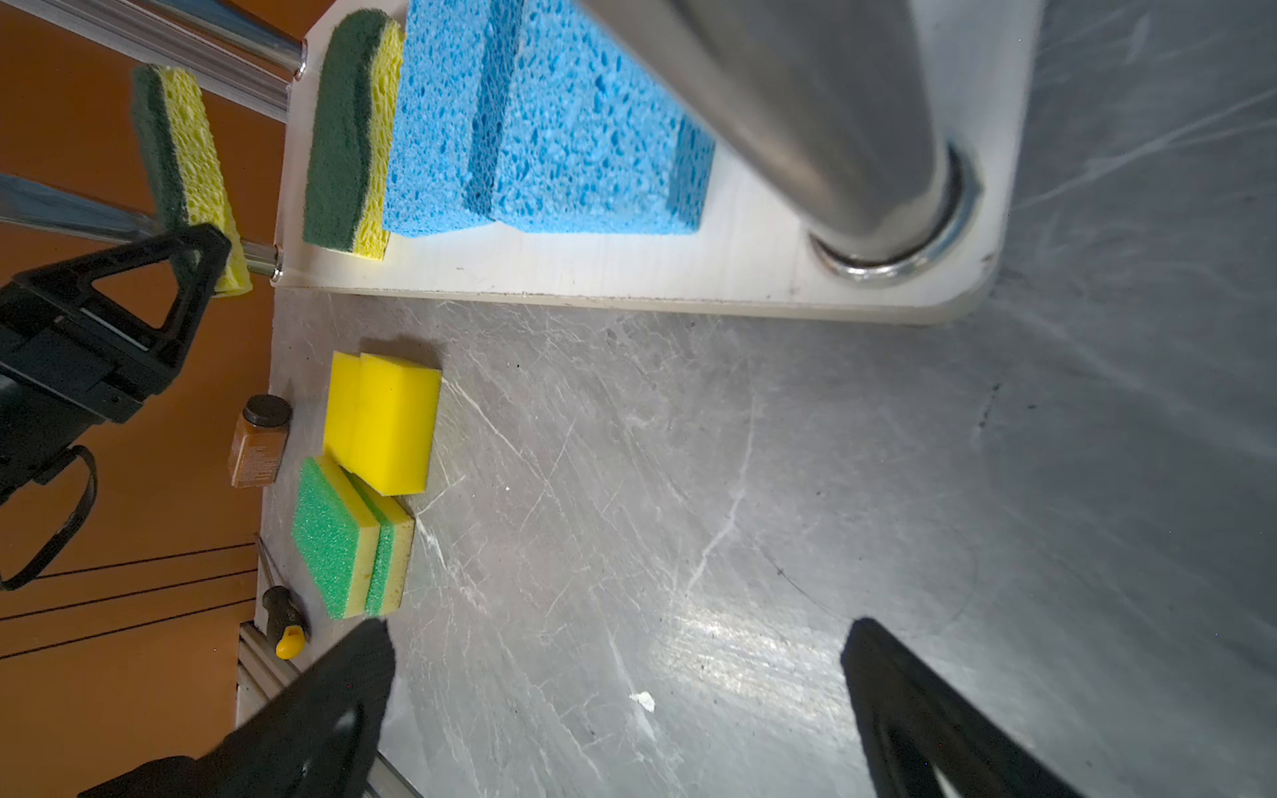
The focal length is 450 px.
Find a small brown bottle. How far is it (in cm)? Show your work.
Pixel: (268, 413)
Edges: (250, 487), (269, 395)
Size in pixels = √((269 - 250)² + (487 - 395)²) = 94 px
Real size ≈ 11.3 cm
Depth = focal length × real size / size in pixels = 450 × 11.3 / 94 = 54.1 cm
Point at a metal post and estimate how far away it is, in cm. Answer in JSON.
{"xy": [800, 78], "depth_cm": 4.5}
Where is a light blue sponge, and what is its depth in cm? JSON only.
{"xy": [605, 159], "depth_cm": 12.1}
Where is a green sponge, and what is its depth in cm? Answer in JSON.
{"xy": [334, 525], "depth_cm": 32.3}
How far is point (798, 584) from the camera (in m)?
0.160
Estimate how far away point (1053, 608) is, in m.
0.119
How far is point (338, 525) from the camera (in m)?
0.318
